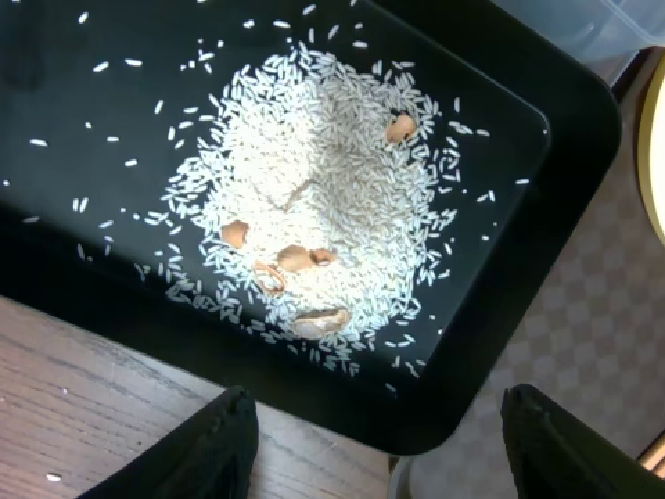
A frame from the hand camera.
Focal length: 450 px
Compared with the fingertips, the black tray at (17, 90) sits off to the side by 152 mm left.
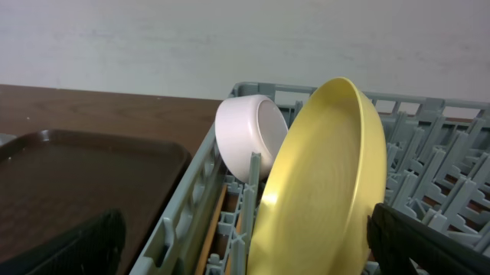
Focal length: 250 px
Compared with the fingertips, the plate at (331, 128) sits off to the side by 76 mm right.
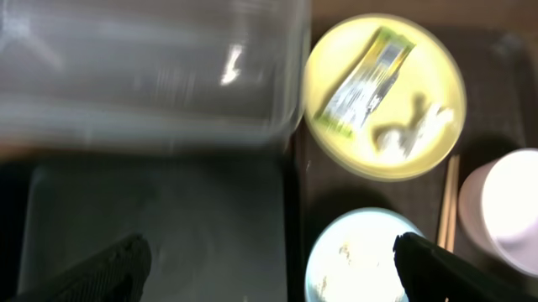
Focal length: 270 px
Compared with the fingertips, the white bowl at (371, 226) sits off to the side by 104 mm right.
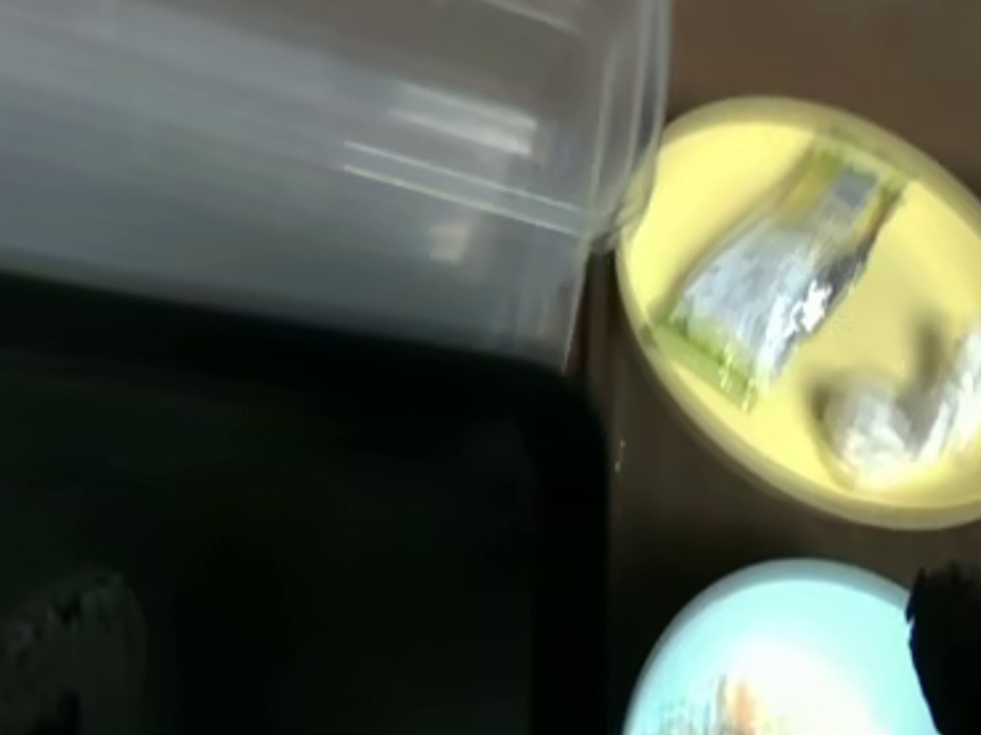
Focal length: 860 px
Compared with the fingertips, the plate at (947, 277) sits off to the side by 183 mm right.
